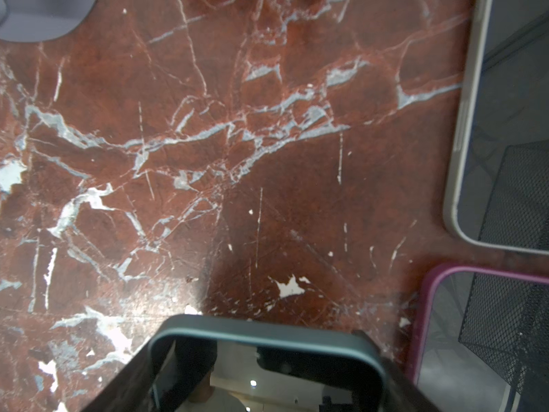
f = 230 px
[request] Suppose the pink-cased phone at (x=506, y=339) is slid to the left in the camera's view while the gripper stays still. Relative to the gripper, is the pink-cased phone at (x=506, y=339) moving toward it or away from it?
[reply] toward it
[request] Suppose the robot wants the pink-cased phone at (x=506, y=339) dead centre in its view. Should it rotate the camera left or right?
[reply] right
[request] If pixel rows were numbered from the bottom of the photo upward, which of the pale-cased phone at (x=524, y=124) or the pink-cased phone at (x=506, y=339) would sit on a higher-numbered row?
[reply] the pale-cased phone
